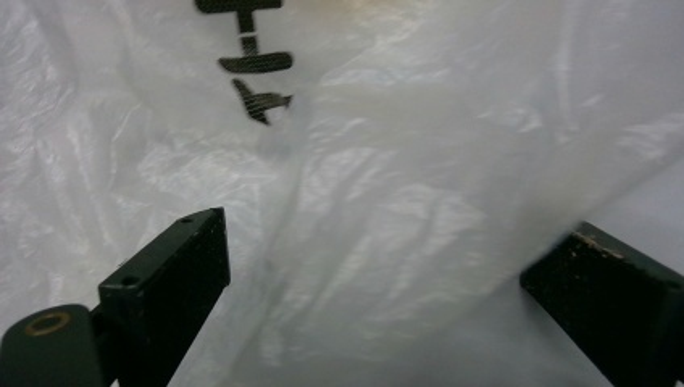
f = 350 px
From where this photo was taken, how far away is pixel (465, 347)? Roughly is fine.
95 mm.

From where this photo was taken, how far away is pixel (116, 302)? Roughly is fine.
61 mm.

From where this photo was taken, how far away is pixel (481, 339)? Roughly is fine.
95 mm.

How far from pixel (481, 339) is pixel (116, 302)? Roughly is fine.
88 mm.

